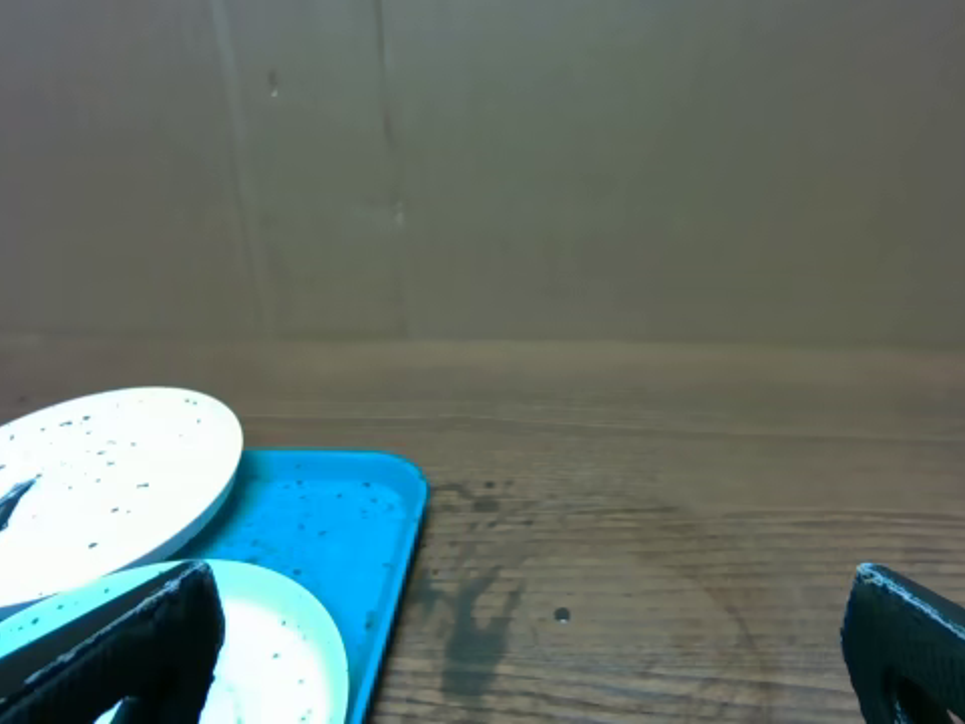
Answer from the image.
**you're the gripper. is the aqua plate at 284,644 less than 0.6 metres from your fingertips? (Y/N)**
Y

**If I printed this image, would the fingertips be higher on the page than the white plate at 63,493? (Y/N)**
N.

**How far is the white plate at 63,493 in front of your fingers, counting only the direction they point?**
To be level with the white plate at 63,493, the gripper must still advance 253 millimetres.

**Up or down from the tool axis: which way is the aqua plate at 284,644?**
For pointing at the aqua plate at 284,644, the required vertical shift in gripper coordinates is down.

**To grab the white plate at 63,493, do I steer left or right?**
Relative to my fingers, the white plate at 63,493 is on my left.

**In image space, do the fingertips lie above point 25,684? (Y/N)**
Y.

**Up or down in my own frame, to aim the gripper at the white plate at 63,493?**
To aim directly at the white plate at 63,493, the end effector must shift, in its own frame, down.

